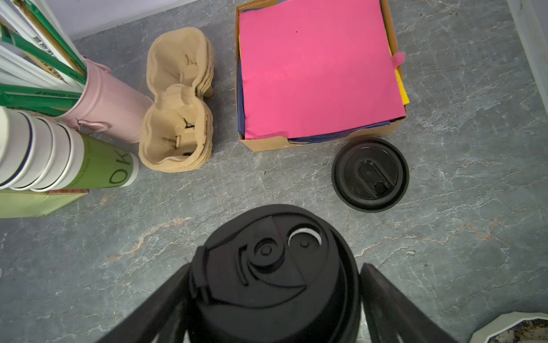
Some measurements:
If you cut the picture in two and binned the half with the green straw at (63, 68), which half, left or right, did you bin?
Left
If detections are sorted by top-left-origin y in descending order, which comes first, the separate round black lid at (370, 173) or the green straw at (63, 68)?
The separate round black lid
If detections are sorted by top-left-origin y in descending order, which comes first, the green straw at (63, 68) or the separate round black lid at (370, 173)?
The separate round black lid
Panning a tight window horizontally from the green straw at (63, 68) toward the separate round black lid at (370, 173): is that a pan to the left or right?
Right
